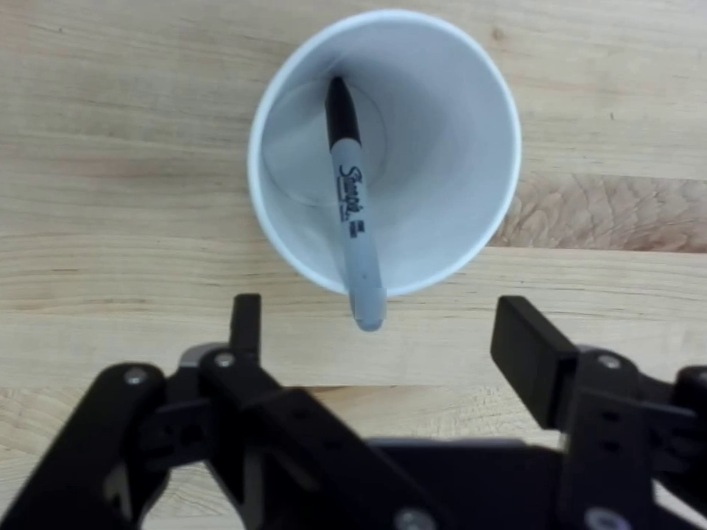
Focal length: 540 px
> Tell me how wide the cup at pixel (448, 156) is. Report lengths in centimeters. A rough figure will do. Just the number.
9
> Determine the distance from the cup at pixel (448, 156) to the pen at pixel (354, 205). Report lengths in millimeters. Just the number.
49
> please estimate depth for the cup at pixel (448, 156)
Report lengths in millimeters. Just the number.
210
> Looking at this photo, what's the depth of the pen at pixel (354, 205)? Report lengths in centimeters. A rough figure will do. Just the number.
19
